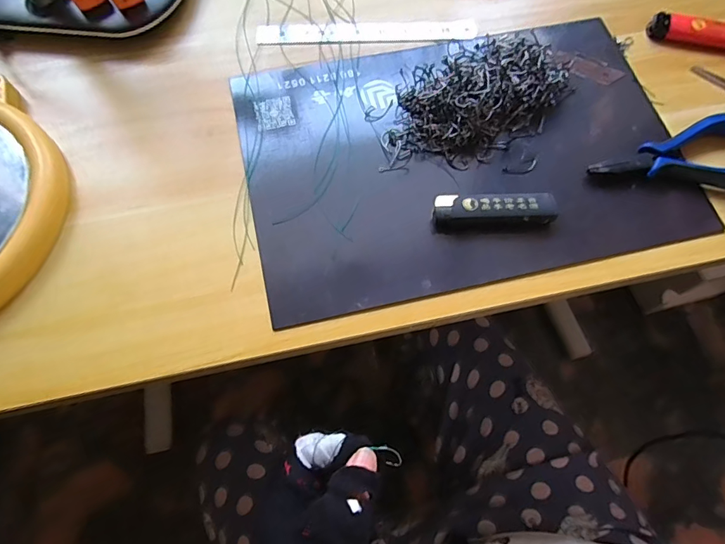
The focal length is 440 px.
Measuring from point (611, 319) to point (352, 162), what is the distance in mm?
1049

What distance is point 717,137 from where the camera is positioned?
323 mm

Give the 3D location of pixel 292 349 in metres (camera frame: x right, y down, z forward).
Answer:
(-0.042, 0.046, 0.261)

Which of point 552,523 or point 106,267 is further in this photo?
point 552,523

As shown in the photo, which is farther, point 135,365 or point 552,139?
point 552,139

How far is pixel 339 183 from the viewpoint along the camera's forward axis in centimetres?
30.5

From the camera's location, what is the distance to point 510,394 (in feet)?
1.717

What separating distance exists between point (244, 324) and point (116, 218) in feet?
0.372

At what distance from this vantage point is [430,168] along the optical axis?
1.020 ft

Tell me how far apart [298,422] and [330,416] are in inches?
3.04

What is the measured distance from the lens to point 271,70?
0.345 meters

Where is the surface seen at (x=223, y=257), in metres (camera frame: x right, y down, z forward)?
(-0.089, -0.009, 0.283)

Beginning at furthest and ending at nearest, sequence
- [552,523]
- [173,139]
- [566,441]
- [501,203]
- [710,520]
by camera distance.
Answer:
[710,520]
[566,441]
[552,523]
[173,139]
[501,203]

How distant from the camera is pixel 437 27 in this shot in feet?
1.201

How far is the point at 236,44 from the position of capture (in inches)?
13.99

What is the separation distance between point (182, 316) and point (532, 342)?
38.82 inches

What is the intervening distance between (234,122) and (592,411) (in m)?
1.064

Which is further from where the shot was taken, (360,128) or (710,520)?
(710,520)

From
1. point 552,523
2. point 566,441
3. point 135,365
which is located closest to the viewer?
point 135,365

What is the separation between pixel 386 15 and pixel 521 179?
18.2 cm

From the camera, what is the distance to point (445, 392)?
568mm

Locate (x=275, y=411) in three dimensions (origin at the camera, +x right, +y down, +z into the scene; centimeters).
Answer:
(-19.3, 31.0, 96.6)

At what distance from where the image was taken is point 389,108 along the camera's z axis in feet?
1.085
